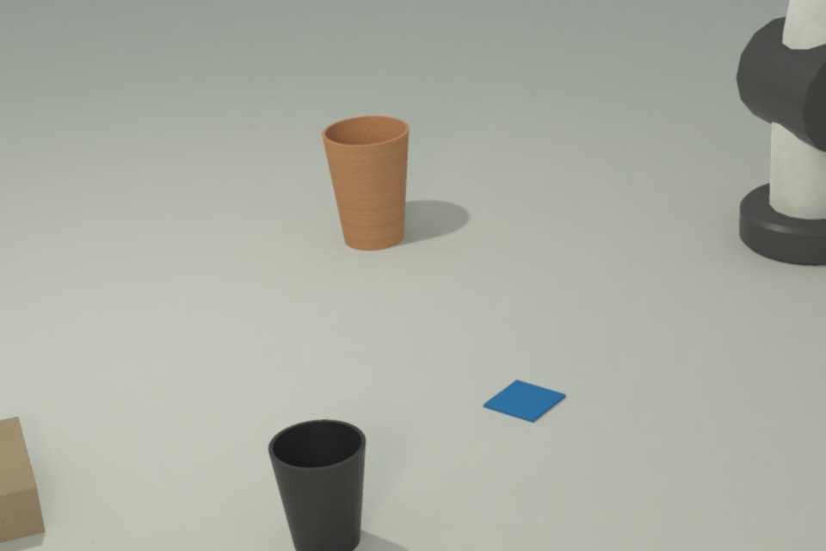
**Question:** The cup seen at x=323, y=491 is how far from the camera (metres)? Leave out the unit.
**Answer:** 1.08

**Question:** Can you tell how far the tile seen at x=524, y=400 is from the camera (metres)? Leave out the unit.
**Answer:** 1.28

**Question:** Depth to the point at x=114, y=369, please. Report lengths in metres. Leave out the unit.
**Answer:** 1.38

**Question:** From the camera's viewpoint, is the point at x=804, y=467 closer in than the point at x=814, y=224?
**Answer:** yes

